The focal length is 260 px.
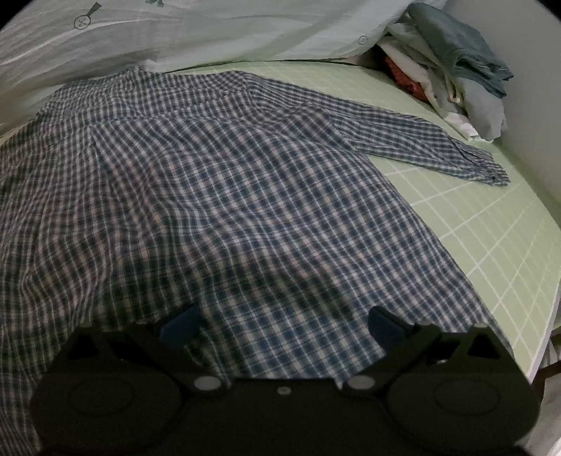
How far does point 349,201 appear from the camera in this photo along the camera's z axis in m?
0.196

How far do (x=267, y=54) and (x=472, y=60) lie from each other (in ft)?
1.326

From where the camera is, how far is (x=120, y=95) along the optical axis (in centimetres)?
25.0

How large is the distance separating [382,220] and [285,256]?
82mm

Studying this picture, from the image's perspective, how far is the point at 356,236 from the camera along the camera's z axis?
0.632 feet

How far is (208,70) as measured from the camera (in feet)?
1.219

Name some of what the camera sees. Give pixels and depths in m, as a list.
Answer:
- checked shirt (224, 196): 0.193 m
- pale green gridded mat (491, 239): 0.239 m
- pale mint fabric (210, 31): 0.312 m

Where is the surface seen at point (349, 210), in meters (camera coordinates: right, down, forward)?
(0.048, -0.025, 0.195)

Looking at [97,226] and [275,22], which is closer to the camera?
[97,226]

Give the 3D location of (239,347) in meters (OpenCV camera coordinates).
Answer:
(-0.026, 0.057, 0.136)

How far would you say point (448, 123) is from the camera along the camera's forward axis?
0.436 m

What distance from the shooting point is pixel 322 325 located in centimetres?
15.1

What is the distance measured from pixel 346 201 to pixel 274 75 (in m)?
0.327

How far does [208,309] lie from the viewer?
0.471 ft

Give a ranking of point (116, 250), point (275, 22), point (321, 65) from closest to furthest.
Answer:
point (116, 250) < point (275, 22) < point (321, 65)

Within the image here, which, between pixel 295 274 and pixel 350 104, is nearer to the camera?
pixel 295 274

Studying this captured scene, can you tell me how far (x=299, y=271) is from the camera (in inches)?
6.65

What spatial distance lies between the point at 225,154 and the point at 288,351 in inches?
6.24
